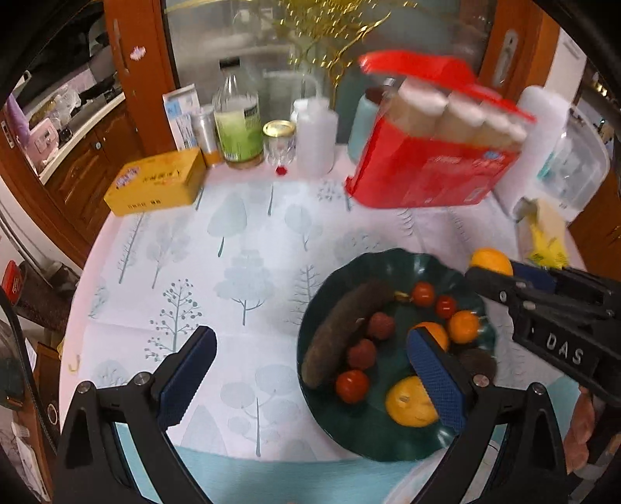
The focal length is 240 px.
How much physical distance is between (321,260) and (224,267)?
0.403 ft

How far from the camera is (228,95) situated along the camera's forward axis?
0.900ft

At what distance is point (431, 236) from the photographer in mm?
325

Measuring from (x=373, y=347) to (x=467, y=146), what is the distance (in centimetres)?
26.7

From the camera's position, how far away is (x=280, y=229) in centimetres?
32.0

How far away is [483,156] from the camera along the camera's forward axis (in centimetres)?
24.3

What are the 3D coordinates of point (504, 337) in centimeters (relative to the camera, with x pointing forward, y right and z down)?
(24.2, 27.7, 10.6)

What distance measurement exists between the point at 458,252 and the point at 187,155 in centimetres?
46.7

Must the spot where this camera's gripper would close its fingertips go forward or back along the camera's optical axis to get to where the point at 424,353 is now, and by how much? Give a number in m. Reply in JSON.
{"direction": "back", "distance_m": 0.039}

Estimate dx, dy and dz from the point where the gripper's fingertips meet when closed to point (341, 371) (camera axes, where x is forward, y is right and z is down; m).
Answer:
(0.077, 0.031, 0.068)

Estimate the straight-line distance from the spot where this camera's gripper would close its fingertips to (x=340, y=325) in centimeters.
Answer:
9.0

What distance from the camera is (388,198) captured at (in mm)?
321

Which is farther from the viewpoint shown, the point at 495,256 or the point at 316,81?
the point at 316,81

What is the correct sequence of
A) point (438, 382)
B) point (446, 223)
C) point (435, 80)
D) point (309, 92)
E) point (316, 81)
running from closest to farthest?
point (438, 382) < point (435, 80) < point (316, 81) < point (309, 92) < point (446, 223)

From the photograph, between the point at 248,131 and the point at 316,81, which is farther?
the point at 248,131

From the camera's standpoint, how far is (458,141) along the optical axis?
8.72 inches

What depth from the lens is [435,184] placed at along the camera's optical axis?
0.965ft

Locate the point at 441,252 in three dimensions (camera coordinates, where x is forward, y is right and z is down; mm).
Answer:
(311, 194, -15)

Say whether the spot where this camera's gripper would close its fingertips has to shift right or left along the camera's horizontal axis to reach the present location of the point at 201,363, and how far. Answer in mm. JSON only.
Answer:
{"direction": "left", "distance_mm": 47}

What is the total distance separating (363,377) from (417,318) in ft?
0.338

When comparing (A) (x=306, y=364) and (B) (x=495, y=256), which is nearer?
(B) (x=495, y=256)

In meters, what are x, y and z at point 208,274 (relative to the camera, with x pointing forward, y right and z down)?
(0.281, -0.126, 0.015)

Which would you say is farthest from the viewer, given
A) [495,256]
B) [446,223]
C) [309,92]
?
[446,223]

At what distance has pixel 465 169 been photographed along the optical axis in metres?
0.266

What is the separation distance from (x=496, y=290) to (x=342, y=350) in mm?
143

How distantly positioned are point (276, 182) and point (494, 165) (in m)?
0.354

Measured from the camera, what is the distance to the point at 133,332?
0.234 m
